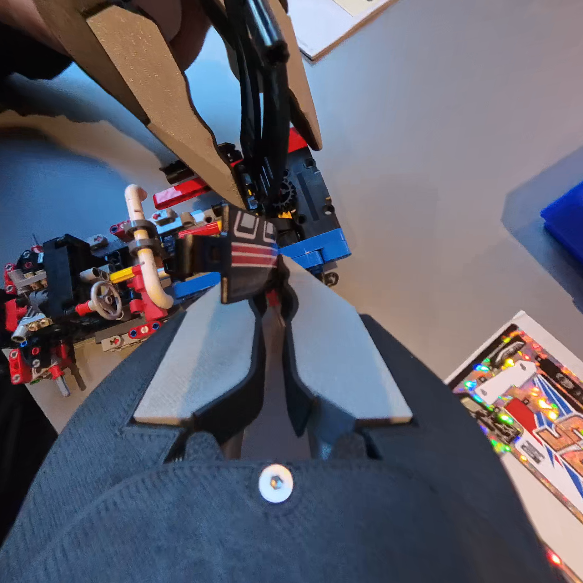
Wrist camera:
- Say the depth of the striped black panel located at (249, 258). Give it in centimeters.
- Estimated at 8.5 centimeters.
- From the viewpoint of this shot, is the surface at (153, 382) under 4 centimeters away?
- No.
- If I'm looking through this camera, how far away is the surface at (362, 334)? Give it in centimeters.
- I'd estimate 8.9 centimeters.
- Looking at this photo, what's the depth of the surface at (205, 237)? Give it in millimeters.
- About 68 millimeters from the camera.
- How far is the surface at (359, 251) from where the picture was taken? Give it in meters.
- Around 0.206 meters.
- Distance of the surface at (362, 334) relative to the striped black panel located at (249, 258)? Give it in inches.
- Best guess: 1.6 inches.
